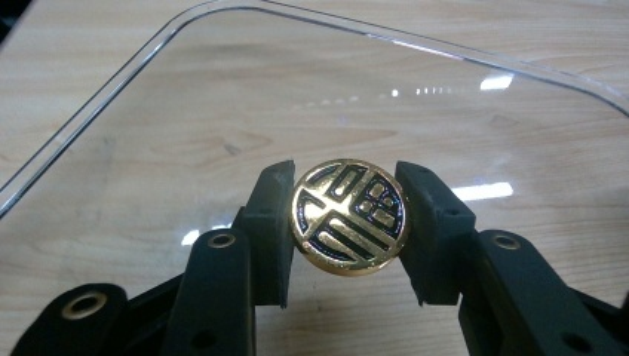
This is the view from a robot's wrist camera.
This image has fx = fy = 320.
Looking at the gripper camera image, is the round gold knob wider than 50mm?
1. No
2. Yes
1. No

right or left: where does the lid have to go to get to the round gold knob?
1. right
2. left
1. right

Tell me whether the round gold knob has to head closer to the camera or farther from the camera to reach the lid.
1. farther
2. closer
1. farther

